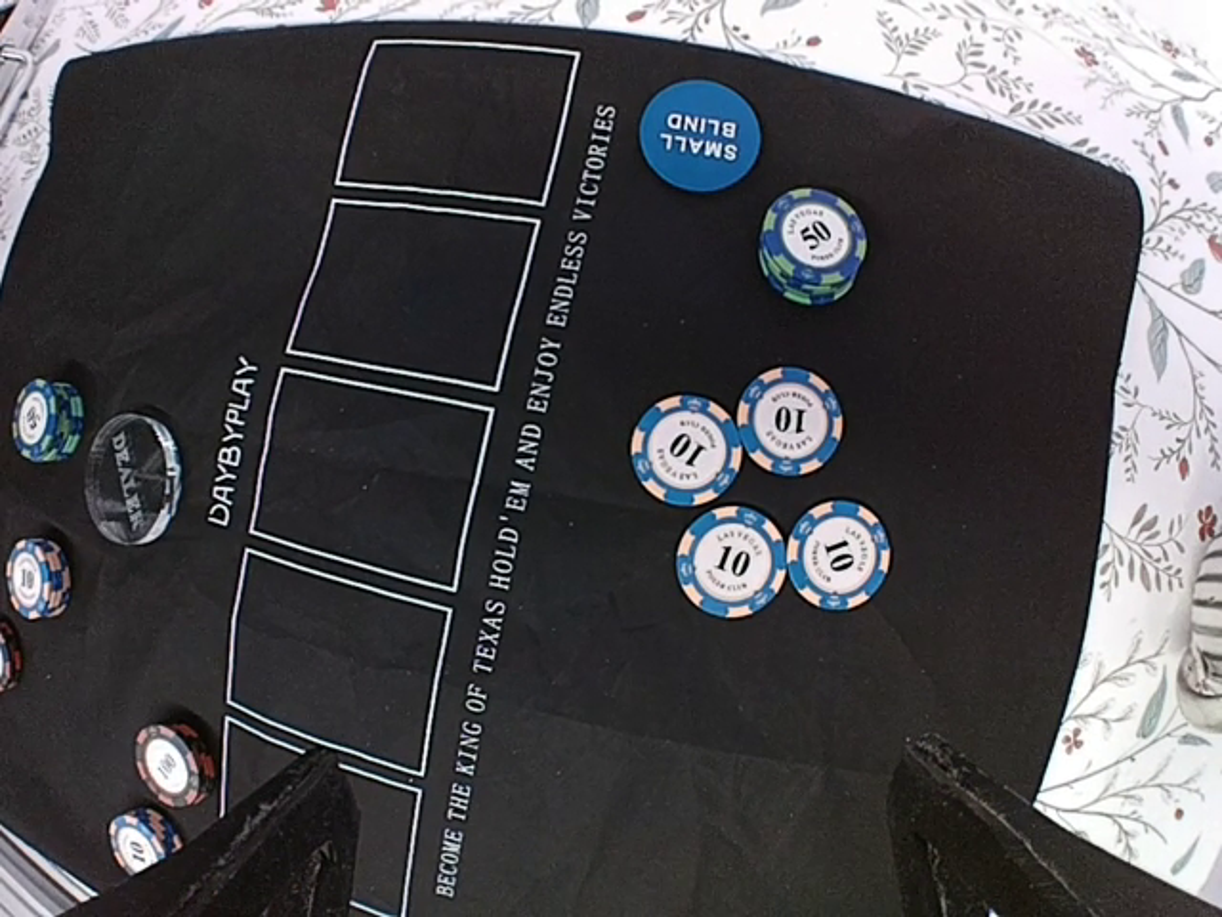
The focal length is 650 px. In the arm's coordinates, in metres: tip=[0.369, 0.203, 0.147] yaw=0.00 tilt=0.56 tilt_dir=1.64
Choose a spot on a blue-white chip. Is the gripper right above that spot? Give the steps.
Blue-white chip: at (732, 553)
Spot straight below the gripper: (639, 647)
Gap right in the image ≈ 0.034 m
Gap up in the image ≈ 0.033 m
Image right, in the arm's axes = (cos(yaw), sin(yaw)) = (cos(0.00), sin(0.00)) = (1.000, 0.000)
Image up, in the arm's axes = (-sin(yaw), cos(yaw)) = (0.000, 1.000)
Move = gap right × image right + gap up × image up = 0.034 × (1.000, 0.000) + 0.033 × (0.000, 1.000) = (0.034, 0.033) m
Goal = tip + move = (0.369, 0.203) + (0.034, 0.033) = (0.403, 0.236) m
Length of the move = √(0.034² + 0.033²) = 0.047 m
Lined up (within 0.02 m)? 0.047 ≥ 0.02, so no
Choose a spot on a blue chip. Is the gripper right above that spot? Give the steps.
Blue chip: at (697, 125)
Spot straight below the gripper: (639, 647)
Gap right in the image ≈ 0.031 m
Gap up in the image ≈ 0.200 m
Image right, in the arm's axes = (cos(yaw), sin(yaw)) = (cos(0.00), sin(0.00)) = (1.000, 0.000)
Image up, in the arm's axes = (-sin(yaw), cos(yaw)) = (0.000, 1.000)
Move = gap right × image right + gap up × image up = 0.031 × (1.000, 0.000) + 0.200 × (0.000, 1.000) = (0.031, 0.200) m
Goal = tip + move = (0.369, 0.203) + (0.031, 0.200) = (0.400, 0.403) m
Length of the move = √(0.031² + 0.200²) = 0.202 m
Lined up (within 0.02 m)? 0.202 ≥ 0.02, so no
